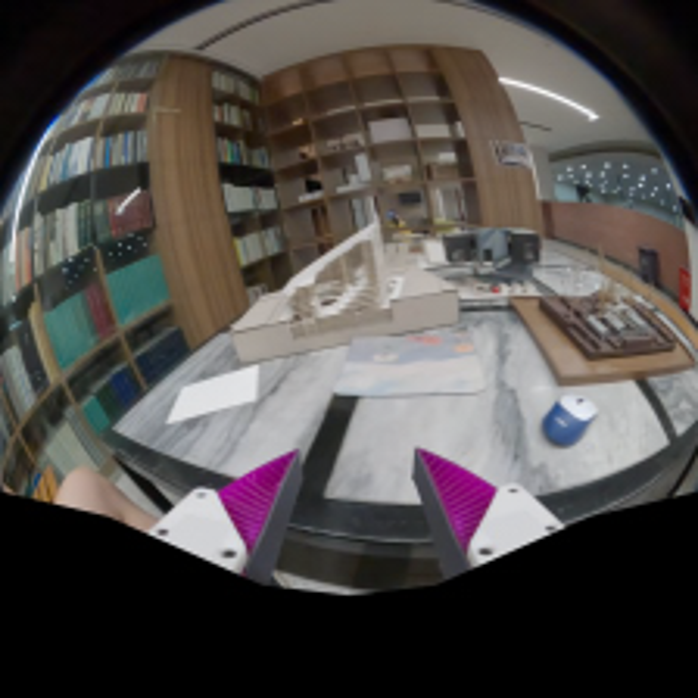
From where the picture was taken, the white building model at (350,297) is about 610 mm away.
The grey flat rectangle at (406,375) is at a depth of 472 mm.
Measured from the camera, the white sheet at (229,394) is 515 mm away.
